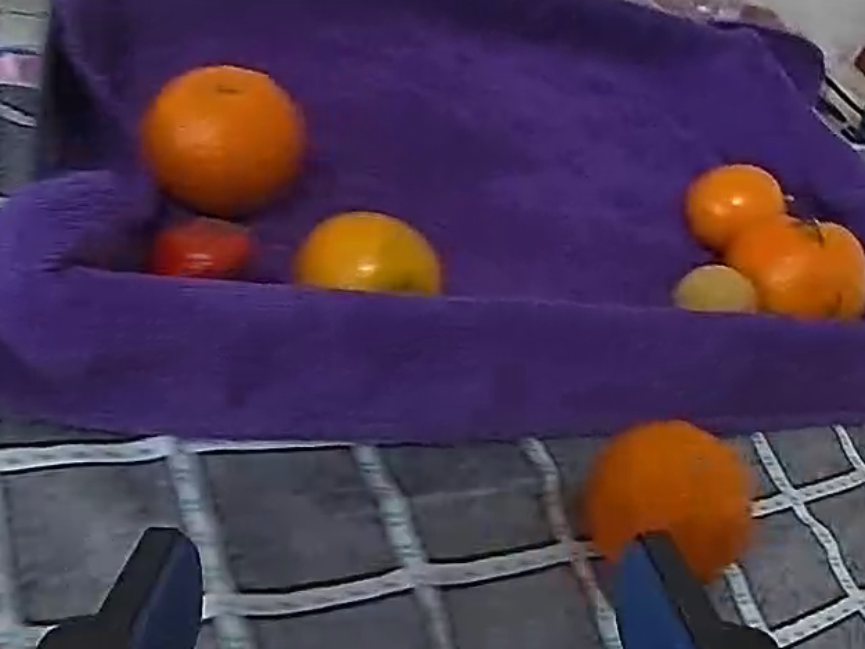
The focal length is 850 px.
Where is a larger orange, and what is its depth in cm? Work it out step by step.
Position in the image: (219, 132)
Opposite edges: (168, 194), (277, 84)
Span in pixels = √((277 - 168)² + (194 - 84)²) = 155 px
Real span ≈ 4.0 cm
Distance = focal length · real span / span in pixels = 850 · 4.0 / 155 = 21.9 cm
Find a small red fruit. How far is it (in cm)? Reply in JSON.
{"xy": [204, 245], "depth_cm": 18.0}
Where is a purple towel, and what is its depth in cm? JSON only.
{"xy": [534, 119], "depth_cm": 31.7}
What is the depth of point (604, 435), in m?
0.211
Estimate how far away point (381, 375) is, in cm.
17.6
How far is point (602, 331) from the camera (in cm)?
19.2
